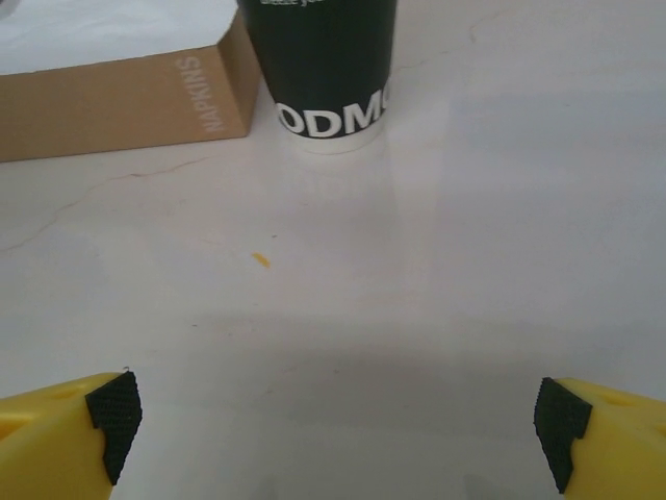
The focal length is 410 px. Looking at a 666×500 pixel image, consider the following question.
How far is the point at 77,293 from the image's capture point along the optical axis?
19.4cm

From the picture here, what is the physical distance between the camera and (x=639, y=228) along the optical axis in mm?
181

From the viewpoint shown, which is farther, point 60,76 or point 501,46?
point 501,46

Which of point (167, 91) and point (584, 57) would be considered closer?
point (167, 91)

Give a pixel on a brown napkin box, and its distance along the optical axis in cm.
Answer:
(114, 99), 23.4 cm

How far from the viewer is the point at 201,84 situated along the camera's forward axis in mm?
228

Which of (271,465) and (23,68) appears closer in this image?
(271,465)

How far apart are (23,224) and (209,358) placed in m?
0.152

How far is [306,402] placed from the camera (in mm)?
151

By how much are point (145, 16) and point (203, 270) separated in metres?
0.213

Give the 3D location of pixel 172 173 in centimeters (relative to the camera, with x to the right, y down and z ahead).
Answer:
(-9.4, -4.5, 24.2)

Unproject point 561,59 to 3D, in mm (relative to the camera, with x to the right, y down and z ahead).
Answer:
(155, -127, 271)

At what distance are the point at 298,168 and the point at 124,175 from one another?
108 mm

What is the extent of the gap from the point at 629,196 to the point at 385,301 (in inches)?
5.09

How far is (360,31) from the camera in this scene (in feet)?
0.589

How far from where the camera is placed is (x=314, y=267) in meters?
0.188

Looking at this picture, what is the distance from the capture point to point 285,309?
0.578ft

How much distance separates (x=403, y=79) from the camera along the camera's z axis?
0.276 meters
